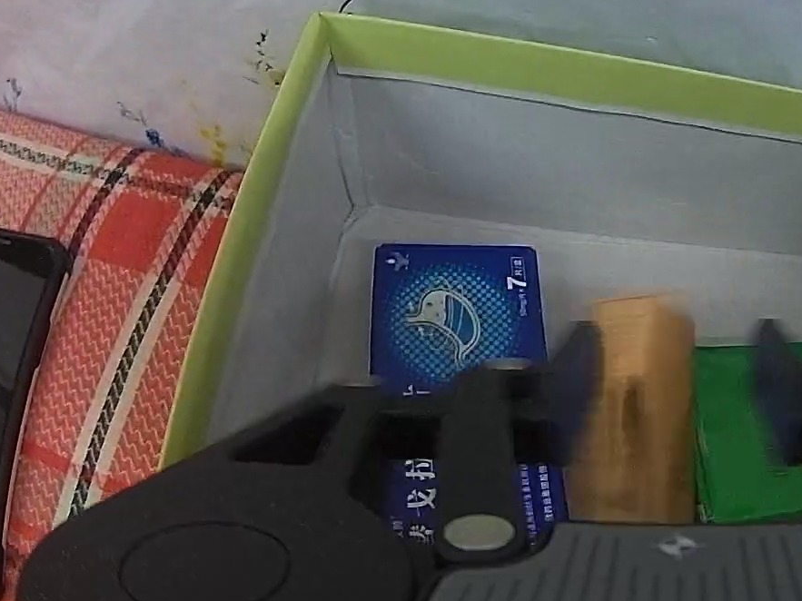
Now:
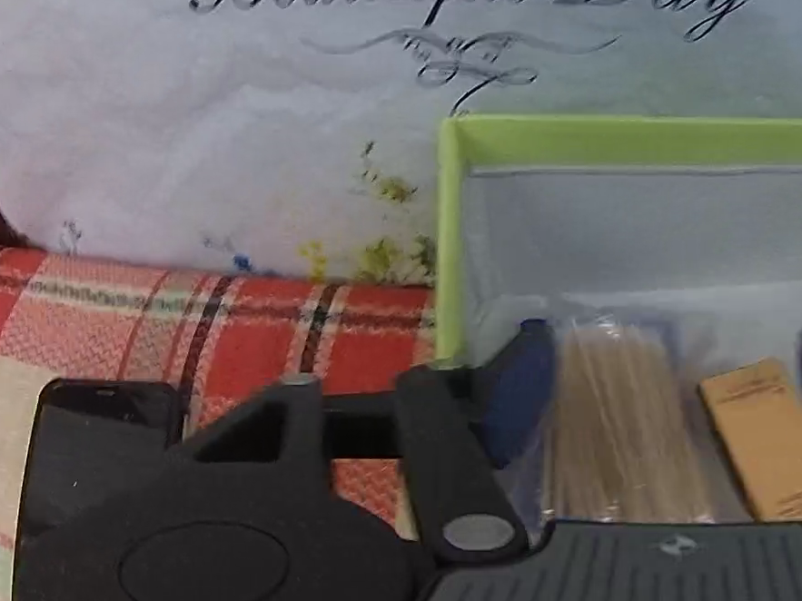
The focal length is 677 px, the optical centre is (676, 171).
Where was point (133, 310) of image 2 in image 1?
[48, 169]
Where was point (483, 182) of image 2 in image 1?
[350, 82]
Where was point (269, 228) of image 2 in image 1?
[176, 106]
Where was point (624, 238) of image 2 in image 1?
[489, 165]
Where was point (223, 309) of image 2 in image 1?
[125, 178]
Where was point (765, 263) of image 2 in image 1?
[643, 219]
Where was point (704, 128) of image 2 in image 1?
[571, 60]
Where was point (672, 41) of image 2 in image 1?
out of view
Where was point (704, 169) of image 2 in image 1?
[571, 105]
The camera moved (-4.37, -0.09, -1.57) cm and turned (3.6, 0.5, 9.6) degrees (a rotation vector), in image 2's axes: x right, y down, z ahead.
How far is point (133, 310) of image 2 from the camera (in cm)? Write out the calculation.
Match in image 1: (48, 169)
Lens distortion: too large to triangulate
Estimated depth ~ 21.1 cm
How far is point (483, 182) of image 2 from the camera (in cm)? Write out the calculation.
Match in image 1: (350, 82)
Lens distortion: too large to triangulate
Estimated depth ~ 20.2 cm
